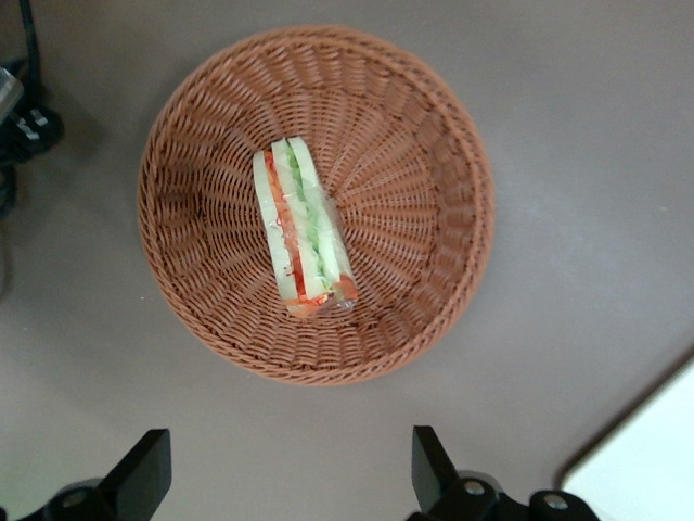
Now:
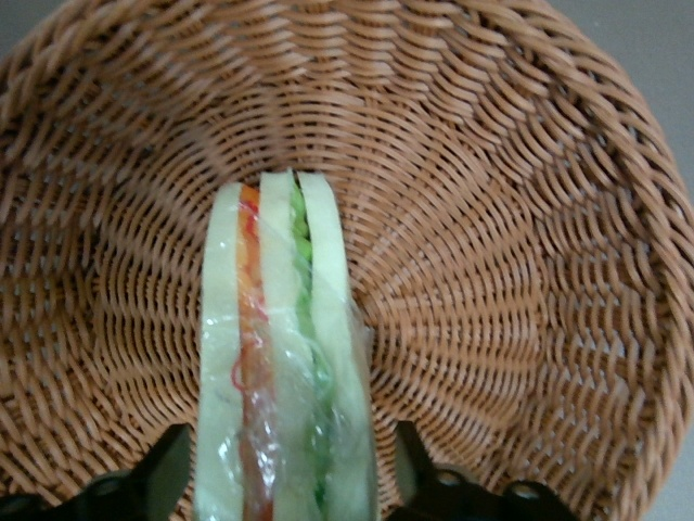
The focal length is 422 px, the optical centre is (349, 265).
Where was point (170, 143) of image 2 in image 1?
[225, 140]
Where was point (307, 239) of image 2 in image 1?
[297, 167]
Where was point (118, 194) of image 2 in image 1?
[206, 172]
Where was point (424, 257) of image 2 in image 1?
[359, 166]
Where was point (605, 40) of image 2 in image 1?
[431, 30]
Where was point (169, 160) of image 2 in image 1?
[226, 148]
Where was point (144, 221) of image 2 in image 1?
[222, 182]
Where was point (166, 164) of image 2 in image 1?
[225, 151]
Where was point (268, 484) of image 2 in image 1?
[296, 248]
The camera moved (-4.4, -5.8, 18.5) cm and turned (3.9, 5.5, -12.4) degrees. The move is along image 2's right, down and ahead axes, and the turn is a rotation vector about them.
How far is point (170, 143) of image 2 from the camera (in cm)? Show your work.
Same point in image 1: (225, 140)
Lens distortion: small
Corrected for the turn = (225, 140) rotated by (-3.9, -5.5, 12.4) degrees = (210, 139)
Parallax in x = 210 - 170 = 40 px
Pixels from centre = 210 - 349 = -139 px
Depth = (focal length × move right - pixels from centre × move ahead) / parallax = (422 × (-4.4) - (-139) × 18.5) / 40 = (-1856.8 - (-2571.5)) / 40 = 714.7 / 40 = 17.9 cm
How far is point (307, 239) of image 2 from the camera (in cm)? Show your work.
Same point in image 1: (297, 167)
Lens distortion: small
Corrected for the turn = (297, 167) rotated by (-3.9, -5.5, 12.4) degrees = (276, 182)
Parallax in y = 182 - 239 = -57 px
Pixels from centre = 182 - 265 = -83 px
Depth = (focal length × move down - pixels from centre × move ahead) / parallax = (422 × (-5.8) - (-83) × 18.5) / (-57) = (-2447.6 - (-1535.5)) / (-57) = -912.1 / (-57) = 16.0 cm
